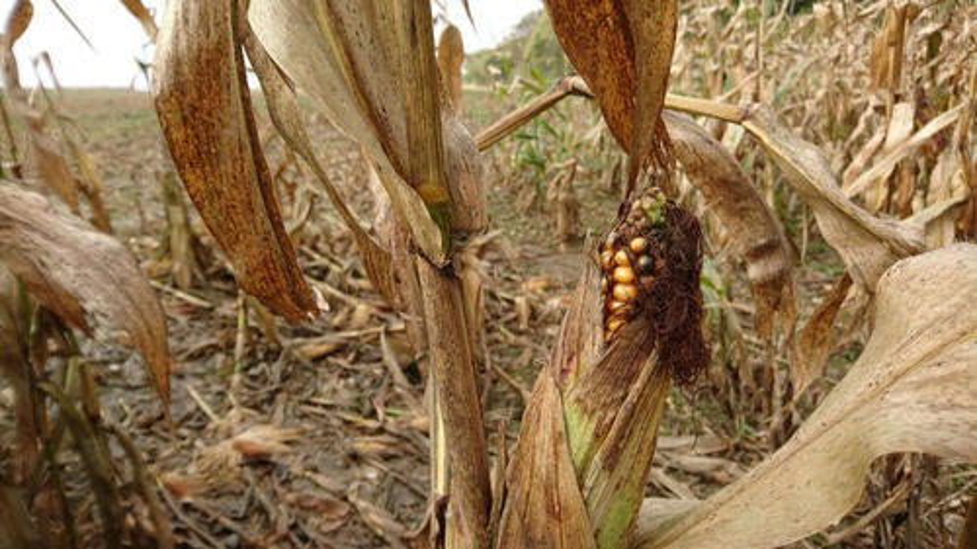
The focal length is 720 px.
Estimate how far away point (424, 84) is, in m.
0.314
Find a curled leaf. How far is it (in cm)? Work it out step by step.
Position in the image: (307, 153)
Edge pixels: (239, 20), (393, 297)
Size in the image = sqrt((393 - 239)**2 + (297 - 20)**2) = 317 px
Physical size ~ 15.9 cm
Distance = focal length * physical size / size in the image = 720 * 15.9 / 317 = 36.1 cm
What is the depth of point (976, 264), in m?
0.364
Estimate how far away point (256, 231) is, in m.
0.347
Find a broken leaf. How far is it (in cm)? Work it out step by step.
Position in the image: (739, 217)
Edge pixels: (671, 112), (792, 321)
Size in the image = sqrt((792 - 671)**2 + (321 - 112)**2) = 241 px
Physical size ~ 17.1 cm
Distance = focal length * physical size / size in the image = 720 * 17.1 / 241 = 51.1 cm
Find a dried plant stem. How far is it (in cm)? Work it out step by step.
Position in the image: (585, 92)
Edge pixels: (475, 135), (741, 108)
Size in the image = sqrt((741 - 475)**2 + (135 - 108)**2) = 267 px
Physical size ~ 16.9 cm
Distance = focal length * physical size / size in the image = 720 * 16.9 / 267 = 45.6 cm
